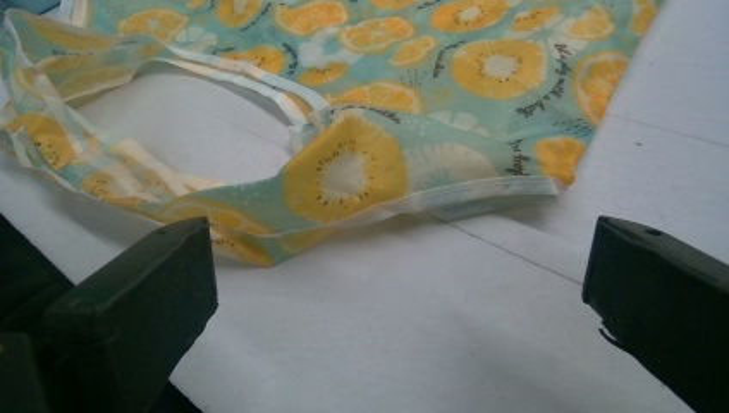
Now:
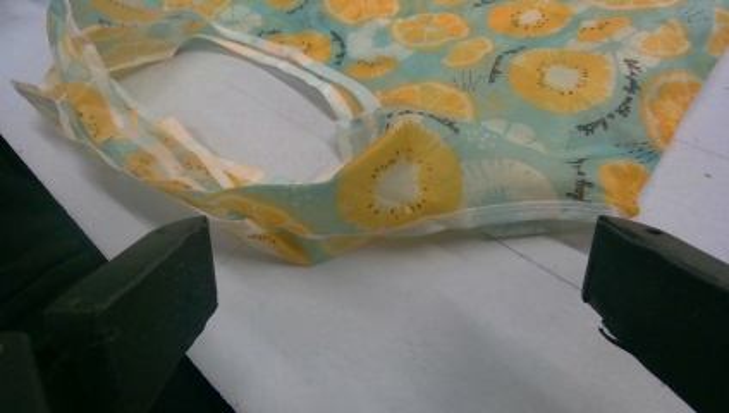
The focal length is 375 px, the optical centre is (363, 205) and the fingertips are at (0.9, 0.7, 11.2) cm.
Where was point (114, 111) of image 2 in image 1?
[73, 138]
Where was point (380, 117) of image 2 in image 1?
[325, 114]
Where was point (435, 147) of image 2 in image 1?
[377, 137]
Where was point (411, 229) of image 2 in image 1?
[362, 218]
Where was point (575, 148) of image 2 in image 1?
[516, 131]
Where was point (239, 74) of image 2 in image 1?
[197, 92]
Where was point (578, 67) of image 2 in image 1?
[514, 56]
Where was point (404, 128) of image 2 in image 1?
[346, 121]
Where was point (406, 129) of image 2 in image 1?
[348, 123]
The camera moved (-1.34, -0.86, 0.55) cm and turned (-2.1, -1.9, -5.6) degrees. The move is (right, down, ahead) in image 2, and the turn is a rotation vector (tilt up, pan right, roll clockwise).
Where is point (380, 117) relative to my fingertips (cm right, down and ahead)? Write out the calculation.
Same point in image 1: (325, 114)
Lens distortion: small
Without the rotation = (325, 114) rotated by (2.1, 1.9, 5.6) degrees = (347, 97)
Parallax in x = 347 - 380 = -33 px
Pixels from centre = 347 - 363 = -16 px
Depth = (focal length × move right - pixels from centre × move ahead) / parallax = (375 × (-1.34) - (-16) × 0.55) / (-33) = (-502.5 - (-8.8)) / (-33) = -493.7 / (-33) = 15.0 cm
Right of the camera = (x - centre x) × depth / focal length = (380 - 363) × 15.0 / 375 = 0.7 cm
Down from the camera = (y - centre y) × depth / focal length = (117 - 205) × 15.0 / 375 = -3.5 cm
Offset = (right, down, depth) - fingertips = (0.7, -3.5, 15.0) - (0.9, 0.7, 11.2) = (-0.2, -4.2, 3.8) cm
Would the fingertips close on that exact spot? no
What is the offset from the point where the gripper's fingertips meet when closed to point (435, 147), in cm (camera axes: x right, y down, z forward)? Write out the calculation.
Same point in image 1: (377, 137)
Lens distortion: small
Without the rotation = (377, 137) rotated by (2.1, 1.9, 5.6) degrees = (397, 125)
Parallax in x = 397 - 435 = -38 px
Pixels from centre = 397 - 363 = 34 px
Depth = (focal length × move right - pixels from centre × move ahead) / parallax = (375 × (-1.34) - 34 × 0.55) / (-38) = (-502.5 - 18.7) / (-38) = -521.2 / (-38) = 13.7 cm
Right of the camera = (x - centre x) × depth / focal length = (435 - 363) × 13.7 / 375 = 2.6 cm
Down from the camera = (y - centre y) × depth / focal length = (147 - 205) × 13.7 / 375 = -2.1 cm
Offset = (right, down, depth) - fingertips = (2.6, -2.1, 13.7) - (0.9, 0.7, 11.2) = (1.7, -2.8, 2.5) cm
Would the fingertips close on that exact spot? no
